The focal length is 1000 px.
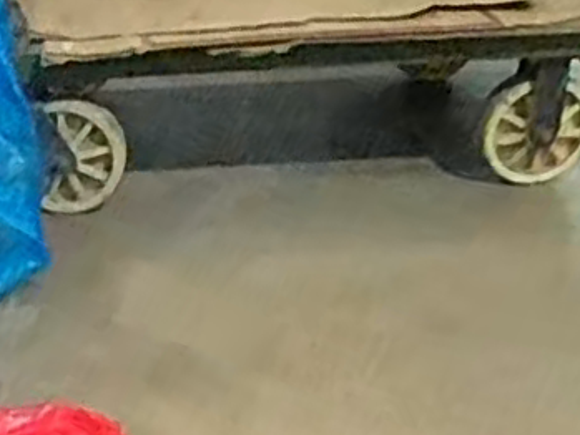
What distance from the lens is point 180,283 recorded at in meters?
1.433

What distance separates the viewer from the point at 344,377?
126.7cm

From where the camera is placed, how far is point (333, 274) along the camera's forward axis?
56.89 inches

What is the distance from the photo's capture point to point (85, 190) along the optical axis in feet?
5.228

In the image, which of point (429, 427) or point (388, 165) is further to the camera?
point (388, 165)

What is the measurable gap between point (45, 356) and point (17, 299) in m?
0.110

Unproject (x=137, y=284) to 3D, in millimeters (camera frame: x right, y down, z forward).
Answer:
(-219, 97, 1420)

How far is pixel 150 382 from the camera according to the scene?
1239 mm

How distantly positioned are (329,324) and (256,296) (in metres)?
0.113

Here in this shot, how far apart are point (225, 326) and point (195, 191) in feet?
1.165

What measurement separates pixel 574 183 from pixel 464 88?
28.9cm

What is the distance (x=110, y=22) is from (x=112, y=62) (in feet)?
0.814

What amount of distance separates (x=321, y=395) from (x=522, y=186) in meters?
0.717

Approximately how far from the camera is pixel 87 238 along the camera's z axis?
1591 millimetres

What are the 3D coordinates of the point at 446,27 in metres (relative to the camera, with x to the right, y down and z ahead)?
(0.232, -0.288, 1.548)

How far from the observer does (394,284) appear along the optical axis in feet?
4.659

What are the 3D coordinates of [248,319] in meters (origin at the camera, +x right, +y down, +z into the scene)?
(-0.060, 0.144, 1.421)

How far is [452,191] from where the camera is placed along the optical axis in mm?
1797

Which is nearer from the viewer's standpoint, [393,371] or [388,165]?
[393,371]

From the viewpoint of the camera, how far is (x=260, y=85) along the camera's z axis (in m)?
2.034
